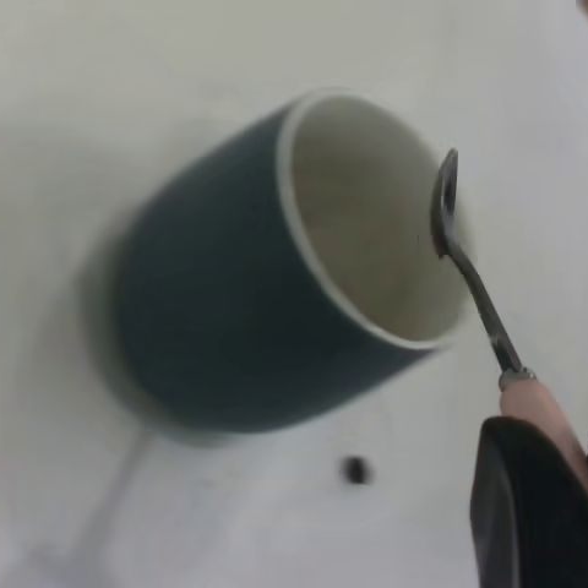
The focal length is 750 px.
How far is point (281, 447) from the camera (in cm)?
27.9
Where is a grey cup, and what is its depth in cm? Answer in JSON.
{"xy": [282, 282], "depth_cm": 19.2}
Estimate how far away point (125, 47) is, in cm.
30.5
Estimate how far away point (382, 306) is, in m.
0.246
